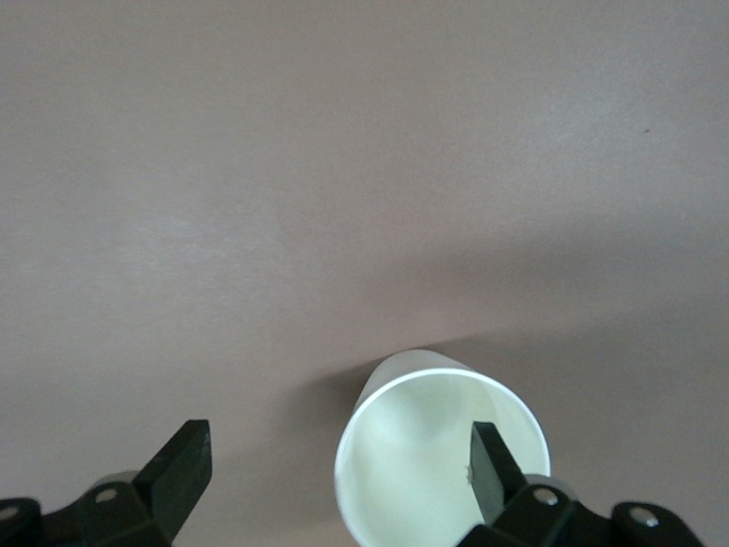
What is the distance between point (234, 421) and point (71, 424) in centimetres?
9.1

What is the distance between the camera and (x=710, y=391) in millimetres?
240

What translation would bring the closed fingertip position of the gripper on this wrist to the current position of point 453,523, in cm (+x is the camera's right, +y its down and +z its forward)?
(4.4, 3.4, 0.8)

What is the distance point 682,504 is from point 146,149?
352mm

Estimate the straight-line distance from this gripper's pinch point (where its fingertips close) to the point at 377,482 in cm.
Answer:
4.5

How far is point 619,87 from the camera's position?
233 millimetres

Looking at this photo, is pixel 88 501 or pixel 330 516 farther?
pixel 330 516

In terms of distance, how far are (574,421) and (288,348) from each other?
0.531ft

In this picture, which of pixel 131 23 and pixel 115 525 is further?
pixel 131 23

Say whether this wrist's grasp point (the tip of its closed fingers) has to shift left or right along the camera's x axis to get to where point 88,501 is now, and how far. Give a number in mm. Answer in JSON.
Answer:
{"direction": "left", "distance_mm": 55}

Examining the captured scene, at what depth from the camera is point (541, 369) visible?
0.240 metres

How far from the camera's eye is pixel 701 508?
0.243 m

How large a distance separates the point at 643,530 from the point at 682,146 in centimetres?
21.9

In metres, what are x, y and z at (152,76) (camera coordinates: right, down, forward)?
(-0.115, -0.107, 0.233)

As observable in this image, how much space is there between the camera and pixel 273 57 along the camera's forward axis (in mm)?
233

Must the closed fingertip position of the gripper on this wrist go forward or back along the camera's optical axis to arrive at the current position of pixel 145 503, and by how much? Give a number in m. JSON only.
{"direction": "back", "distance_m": 0.054}

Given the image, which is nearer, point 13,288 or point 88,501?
point 88,501

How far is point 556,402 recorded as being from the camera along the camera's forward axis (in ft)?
0.791

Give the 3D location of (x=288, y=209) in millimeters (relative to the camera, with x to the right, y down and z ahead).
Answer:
(-42, -37, 236)

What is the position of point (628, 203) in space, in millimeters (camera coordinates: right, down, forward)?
(140, -40, 236)

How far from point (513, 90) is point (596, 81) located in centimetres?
4.5

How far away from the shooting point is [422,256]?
0.779 ft

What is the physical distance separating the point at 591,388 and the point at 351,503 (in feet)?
0.509

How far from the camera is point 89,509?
0.324 feet

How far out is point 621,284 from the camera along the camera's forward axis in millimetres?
238
